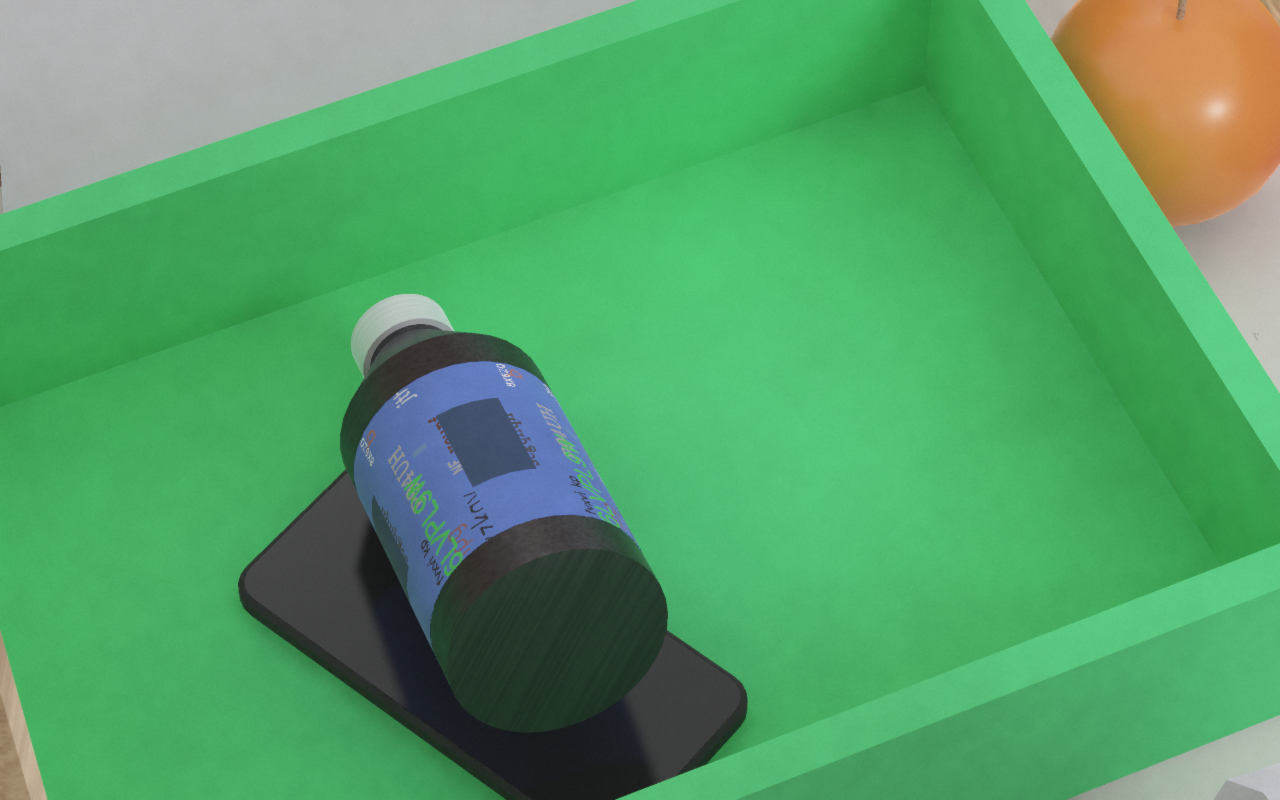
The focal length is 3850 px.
Depth estimate for the bottle seen at column 496, row 522, please.
A. 0.50 m B. 1.02 m
B. 1.02 m

Which is further off, the surface at column 1277, row 10 or the surface at column 558, row 779?
A. the surface at column 558, row 779 B. the surface at column 1277, row 10
B. the surface at column 1277, row 10

Does the surface at column 683, row 409 lie beyond 0.51 m of the camera?
A. Yes B. No
A. Yes

